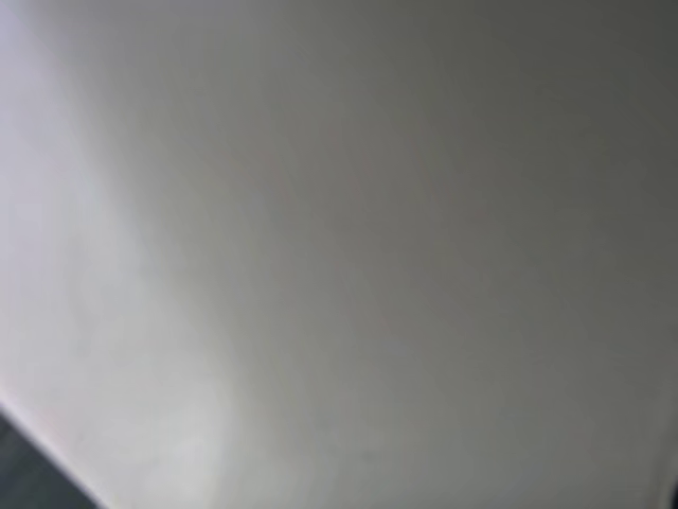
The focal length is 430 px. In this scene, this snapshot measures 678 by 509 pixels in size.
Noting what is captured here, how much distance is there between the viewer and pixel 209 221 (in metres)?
0.107

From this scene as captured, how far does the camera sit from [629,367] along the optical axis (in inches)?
4.29

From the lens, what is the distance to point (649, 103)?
0.094 m

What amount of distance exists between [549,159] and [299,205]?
0.192 ft

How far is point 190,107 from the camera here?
0.097m

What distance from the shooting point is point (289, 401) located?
0.369ft

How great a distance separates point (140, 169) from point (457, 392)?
95 mm

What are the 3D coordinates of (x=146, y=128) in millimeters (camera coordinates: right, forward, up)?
(-45, 100, 29)

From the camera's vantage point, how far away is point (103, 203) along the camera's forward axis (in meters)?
0.107

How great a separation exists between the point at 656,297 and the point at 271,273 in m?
0.094

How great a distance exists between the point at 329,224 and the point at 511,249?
0.044m

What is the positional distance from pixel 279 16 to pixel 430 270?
6.7 cm

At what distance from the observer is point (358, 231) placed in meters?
0.106

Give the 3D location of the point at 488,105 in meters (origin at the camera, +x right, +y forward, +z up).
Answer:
(0.032, 0.096, 0.033)

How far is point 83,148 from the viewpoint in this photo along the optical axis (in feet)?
0.340

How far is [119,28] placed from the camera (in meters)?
0.094

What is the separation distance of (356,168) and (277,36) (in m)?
0.033

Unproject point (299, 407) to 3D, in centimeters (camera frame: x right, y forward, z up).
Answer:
(-1.1, 11.2, -4.0)
